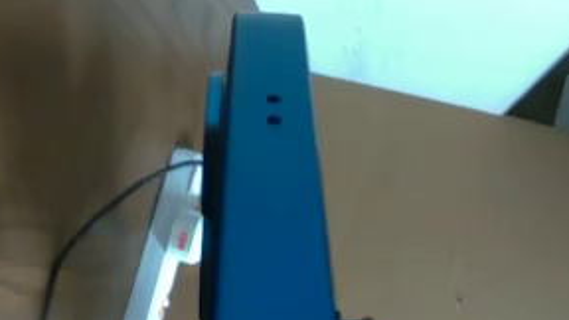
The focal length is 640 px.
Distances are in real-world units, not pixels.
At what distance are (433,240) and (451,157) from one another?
5.10 inches

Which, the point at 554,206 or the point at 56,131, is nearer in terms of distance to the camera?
the point at 56,131

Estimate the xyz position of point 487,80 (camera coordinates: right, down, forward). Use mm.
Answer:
(265, -106, 866)

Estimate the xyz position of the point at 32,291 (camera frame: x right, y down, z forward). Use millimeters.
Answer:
(-174, 90, 432)

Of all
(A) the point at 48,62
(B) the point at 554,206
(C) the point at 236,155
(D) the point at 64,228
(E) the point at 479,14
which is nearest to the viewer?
(C) the point at 236,155

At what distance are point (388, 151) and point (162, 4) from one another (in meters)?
0.578

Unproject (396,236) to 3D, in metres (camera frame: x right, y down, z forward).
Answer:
(0.169, 0.117, 1.006)

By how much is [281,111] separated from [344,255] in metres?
0.938

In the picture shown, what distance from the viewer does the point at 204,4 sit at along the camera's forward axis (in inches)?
24.34

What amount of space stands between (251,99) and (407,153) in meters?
0.939

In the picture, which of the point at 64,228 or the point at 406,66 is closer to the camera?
the point at 64,228

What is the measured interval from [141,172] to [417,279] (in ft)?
1.842

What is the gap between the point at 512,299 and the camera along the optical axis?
96.5 centimetres

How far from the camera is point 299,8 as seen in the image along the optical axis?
78.0cm

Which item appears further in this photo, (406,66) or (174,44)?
(406,66)

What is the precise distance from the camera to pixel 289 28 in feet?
0.376

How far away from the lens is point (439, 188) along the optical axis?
100.2 cm

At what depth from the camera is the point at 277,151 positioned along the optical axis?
0.299ft

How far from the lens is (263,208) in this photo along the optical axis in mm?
83

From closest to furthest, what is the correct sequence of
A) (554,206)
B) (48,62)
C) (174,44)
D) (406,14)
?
(48,62) → (174,44) → (406,14) → (554,206)

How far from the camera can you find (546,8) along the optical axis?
60.9 centimetres

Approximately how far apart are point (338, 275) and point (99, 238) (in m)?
0.563

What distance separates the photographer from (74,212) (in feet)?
1.512
